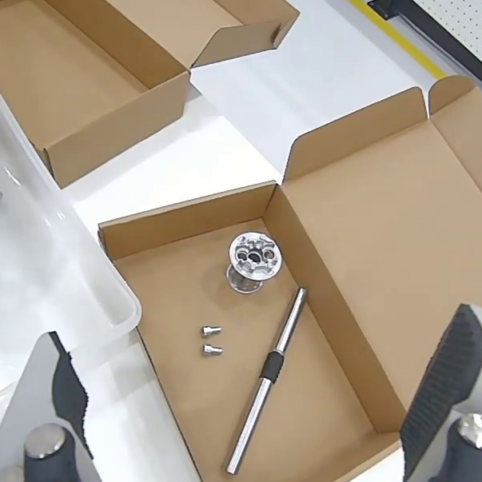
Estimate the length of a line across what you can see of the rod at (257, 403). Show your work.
Physical size ≈ 21.2 cm
Edge pixels: (231, 474), (302, 287)
Size in the image = √((302 - 231)² + (474 - 287)²) = 200 px
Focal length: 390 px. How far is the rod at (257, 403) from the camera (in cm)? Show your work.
Depth = focal length · physical size / size in the image = 390 · 21.2 / 200 = 41.3 cm
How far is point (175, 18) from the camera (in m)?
0.55
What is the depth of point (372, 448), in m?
0.39
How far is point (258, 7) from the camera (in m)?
0.58
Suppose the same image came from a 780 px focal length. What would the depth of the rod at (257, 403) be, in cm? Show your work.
Depth = focal length · physical size / size in the image = 780 · 21.2 / 200 = 82.7 cm
